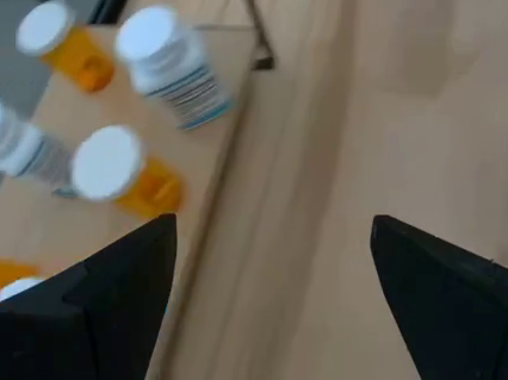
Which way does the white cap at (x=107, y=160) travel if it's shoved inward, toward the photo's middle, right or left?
right
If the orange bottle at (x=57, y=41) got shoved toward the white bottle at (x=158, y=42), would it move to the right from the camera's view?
yes
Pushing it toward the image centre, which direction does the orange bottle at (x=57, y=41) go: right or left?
right
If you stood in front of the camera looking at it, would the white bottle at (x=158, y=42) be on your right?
yes
